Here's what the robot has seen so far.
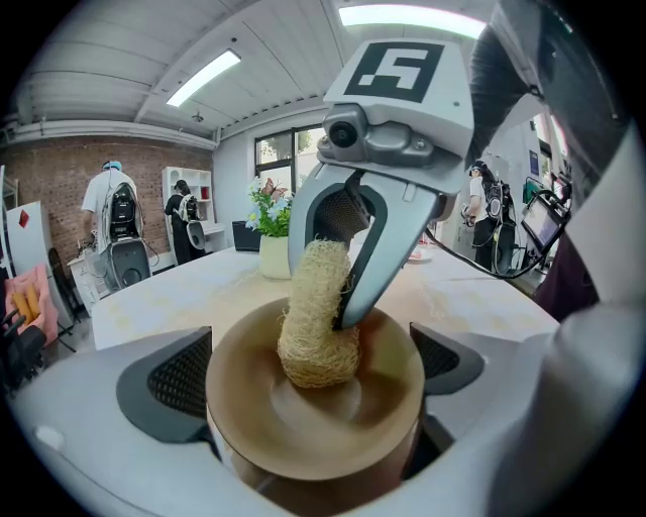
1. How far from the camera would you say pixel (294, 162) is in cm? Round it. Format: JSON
{"answer_cm": 275}
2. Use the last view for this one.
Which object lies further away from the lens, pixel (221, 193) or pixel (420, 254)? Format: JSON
{"answer": "pixel (221, 193)"}
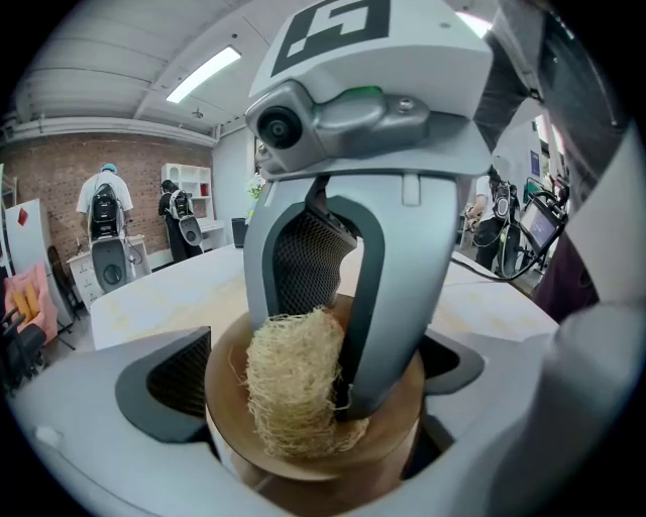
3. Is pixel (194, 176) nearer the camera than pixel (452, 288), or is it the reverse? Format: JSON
{"answer": "pixel (452, 288)"}
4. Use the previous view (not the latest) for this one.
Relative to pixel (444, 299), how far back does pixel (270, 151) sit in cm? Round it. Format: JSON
{"answer_cm": 267}
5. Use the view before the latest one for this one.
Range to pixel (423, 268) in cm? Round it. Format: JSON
{"answer_cm": 32}
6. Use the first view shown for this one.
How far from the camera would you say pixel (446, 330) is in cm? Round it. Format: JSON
{"answer_cm": 14}
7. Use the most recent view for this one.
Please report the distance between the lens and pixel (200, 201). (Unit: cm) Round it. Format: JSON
{"answer_cm": 279}
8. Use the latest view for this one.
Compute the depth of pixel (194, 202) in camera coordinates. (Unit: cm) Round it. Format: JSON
{"answer_cm": 263}
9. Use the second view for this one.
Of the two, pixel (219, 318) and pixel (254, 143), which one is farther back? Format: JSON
{"answer": "pixel (254, 143)"}
